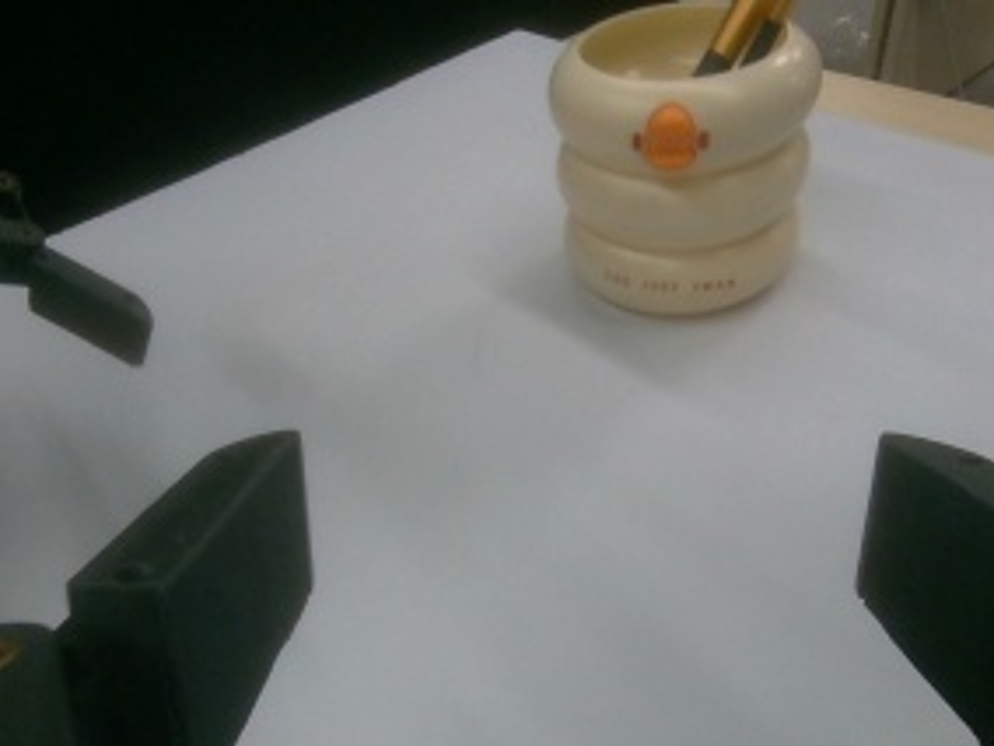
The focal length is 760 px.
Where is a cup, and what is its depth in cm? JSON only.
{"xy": [680, 166], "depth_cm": 26.7}
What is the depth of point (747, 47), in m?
0.294
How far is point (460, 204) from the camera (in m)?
0.417
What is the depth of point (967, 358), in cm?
28.6
